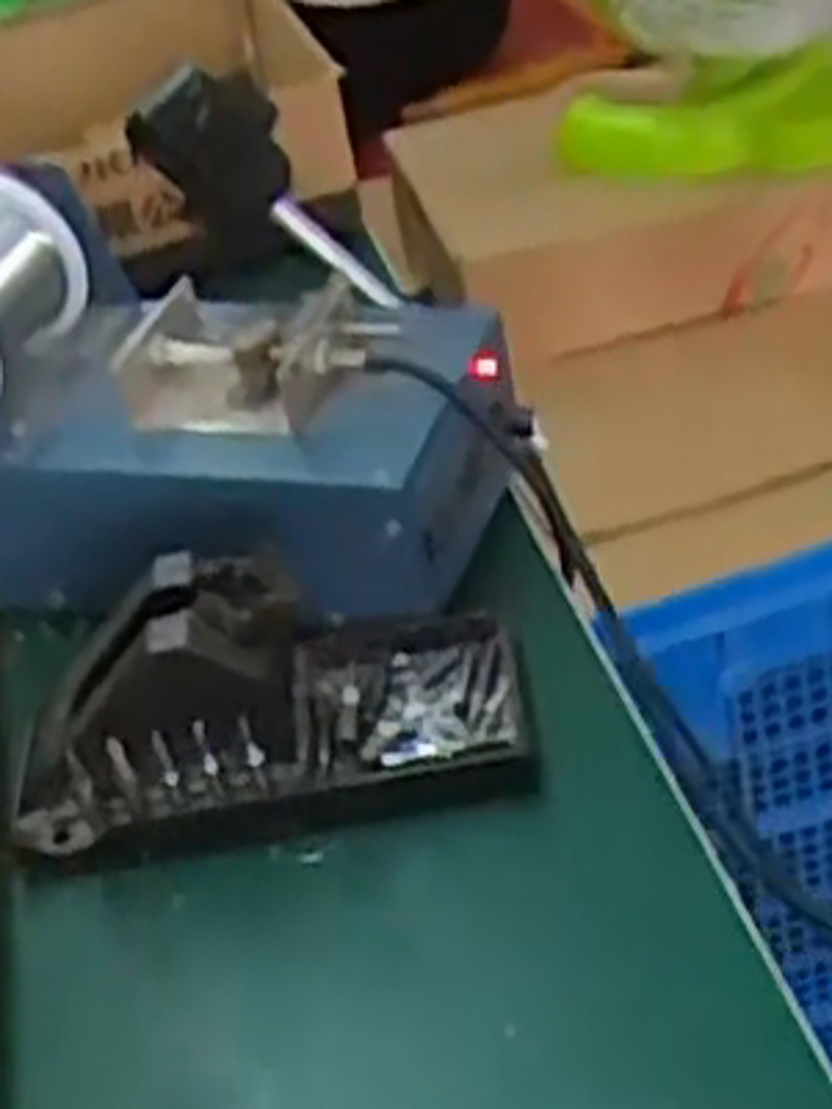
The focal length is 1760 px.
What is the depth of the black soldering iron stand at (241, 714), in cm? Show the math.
Endpoints: (20, 771), (526, 680)
Real span ≈ 16.0 cm
Apparent span = sqrt((526 - 20)^2 + (771 - 680)^2) = 514 px
Distance = focal length * real span / apparent span = 1760 * 16.0 / 514 = 54.8 cm
